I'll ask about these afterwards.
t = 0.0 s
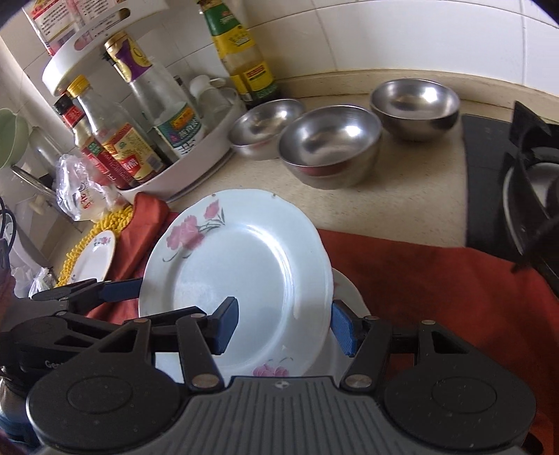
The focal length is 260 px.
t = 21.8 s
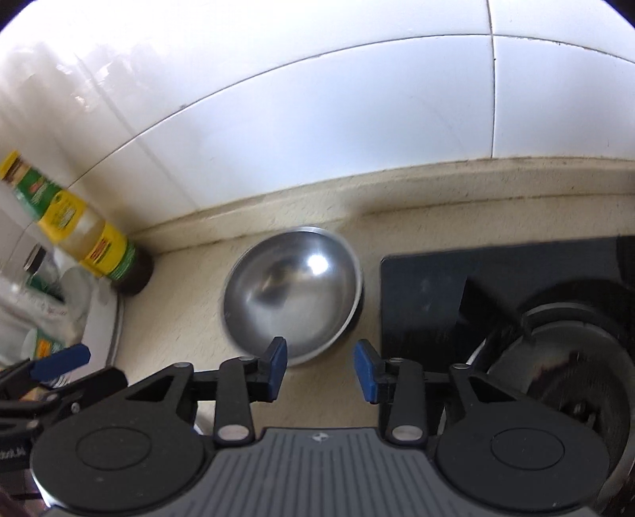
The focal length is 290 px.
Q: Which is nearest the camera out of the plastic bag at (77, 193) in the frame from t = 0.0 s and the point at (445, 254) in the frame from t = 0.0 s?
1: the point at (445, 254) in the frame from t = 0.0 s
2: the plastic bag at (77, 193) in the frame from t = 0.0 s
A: 1
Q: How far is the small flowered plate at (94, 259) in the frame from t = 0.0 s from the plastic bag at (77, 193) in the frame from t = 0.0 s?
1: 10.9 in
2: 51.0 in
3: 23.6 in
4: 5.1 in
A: 4
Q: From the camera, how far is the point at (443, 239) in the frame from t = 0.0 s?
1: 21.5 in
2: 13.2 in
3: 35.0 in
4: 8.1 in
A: 4
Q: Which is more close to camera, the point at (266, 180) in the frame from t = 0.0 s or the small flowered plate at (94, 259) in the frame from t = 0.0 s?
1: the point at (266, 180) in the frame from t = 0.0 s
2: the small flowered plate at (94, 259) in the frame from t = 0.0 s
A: 1
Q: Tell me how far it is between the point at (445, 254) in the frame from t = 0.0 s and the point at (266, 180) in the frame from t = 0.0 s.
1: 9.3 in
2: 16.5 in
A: 1
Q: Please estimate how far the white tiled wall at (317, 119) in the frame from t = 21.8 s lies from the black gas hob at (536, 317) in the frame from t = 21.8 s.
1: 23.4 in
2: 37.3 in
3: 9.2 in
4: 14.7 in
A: 3
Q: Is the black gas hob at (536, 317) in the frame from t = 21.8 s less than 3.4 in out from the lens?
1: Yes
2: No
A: 2
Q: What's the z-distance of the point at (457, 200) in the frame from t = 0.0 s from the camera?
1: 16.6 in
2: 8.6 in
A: 2
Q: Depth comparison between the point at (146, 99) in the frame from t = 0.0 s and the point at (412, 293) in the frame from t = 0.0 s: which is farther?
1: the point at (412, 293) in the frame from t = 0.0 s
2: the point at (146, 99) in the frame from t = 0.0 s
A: 2
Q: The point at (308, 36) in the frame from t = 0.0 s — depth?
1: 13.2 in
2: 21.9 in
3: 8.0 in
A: 1
